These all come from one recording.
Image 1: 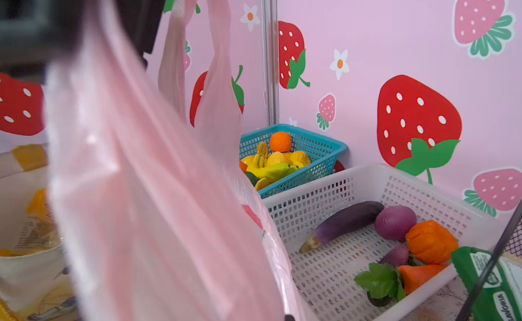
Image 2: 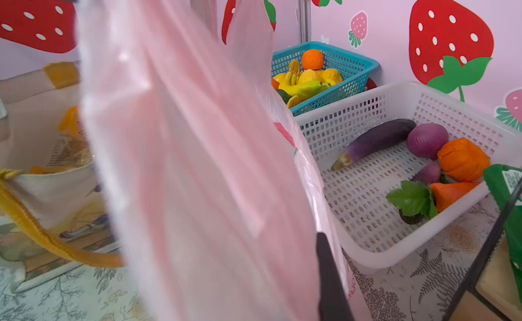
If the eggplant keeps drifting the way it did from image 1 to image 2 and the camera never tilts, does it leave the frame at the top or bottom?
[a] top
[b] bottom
a
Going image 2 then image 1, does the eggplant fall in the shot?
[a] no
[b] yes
b
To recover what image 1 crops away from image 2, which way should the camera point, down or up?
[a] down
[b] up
a
